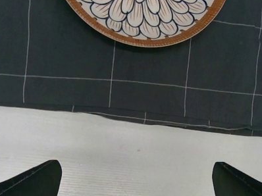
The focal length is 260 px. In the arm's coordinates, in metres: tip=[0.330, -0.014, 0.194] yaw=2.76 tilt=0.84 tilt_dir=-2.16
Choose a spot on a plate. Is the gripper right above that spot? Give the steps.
Plate: pixel (143, 4)
Going straight down, the gripper lands at: (109, 141)
Error right in the picture ≈ 0.039 m
Error up in the picture ≈ 0.163 m
Picture right, in the arm's axes = (cos(yaw), sin(yaw)) = (cos(2.76), sin(2.76)) = (-0.928, 0.372)
Picture up, in the arm's axes = (-sin(yaw), cos(yaw)) = (-0.372, -0.928)
Move = error right × picture right + error up × picture up = 0.039 × (-0.928, 0.372) + 0.163 × (-0.372, -0.928) = (-0.097, -0.137) m
Target = tip + move = (0.330, -0.014) + (-0.097, -0.137) = (0.233, -0.151) m
Distance to move = √((-0.097)² + (-0.137)²) = 0.168 m
Lined up (within 0.02 m)? 0.168 ≥ 0.02, so no
